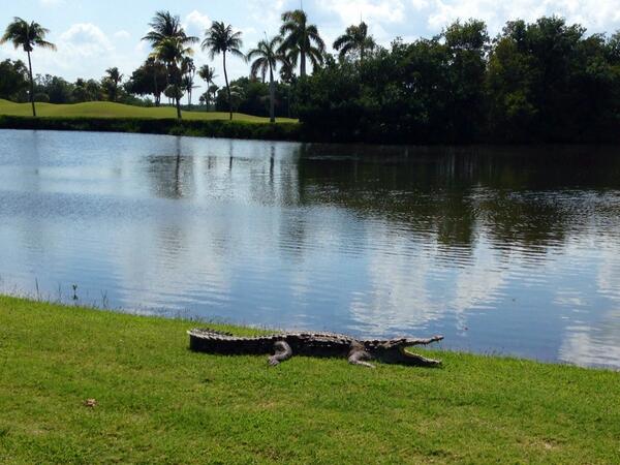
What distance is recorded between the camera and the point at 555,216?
24578 mm

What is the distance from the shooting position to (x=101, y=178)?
3316cm

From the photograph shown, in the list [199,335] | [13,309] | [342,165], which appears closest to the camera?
[199,335]

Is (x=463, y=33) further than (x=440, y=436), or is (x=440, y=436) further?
(x=463, y=33)

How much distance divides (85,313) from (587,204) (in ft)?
75.9

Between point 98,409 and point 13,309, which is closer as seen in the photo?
point 98,409

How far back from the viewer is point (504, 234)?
2061 centimetres

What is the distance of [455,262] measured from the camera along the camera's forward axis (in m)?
16.2

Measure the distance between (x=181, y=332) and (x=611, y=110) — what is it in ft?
229

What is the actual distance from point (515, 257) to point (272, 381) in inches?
459

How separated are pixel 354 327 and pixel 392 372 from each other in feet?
12.7

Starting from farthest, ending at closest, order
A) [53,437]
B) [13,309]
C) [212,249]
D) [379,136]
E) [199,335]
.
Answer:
[379,136]
[212,249]
[13,309]
[199,335]
[53,437]

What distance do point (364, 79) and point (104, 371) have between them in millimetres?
62476

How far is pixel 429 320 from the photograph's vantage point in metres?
11.7

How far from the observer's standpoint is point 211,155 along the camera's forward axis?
48594 mm

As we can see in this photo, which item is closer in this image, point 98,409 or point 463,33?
point 98,409

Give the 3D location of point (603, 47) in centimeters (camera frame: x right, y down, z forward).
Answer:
(3029, -1911, 7388)

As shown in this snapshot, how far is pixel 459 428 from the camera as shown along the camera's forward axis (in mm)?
5738

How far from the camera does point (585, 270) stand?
15812 mm

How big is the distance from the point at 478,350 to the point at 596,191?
24.8 meters

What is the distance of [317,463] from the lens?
5082mm

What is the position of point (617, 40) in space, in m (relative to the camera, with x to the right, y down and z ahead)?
(32.13, -20.03, 74.94)

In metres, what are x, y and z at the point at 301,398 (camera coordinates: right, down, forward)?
(-0.08, 1.45, 6.29)
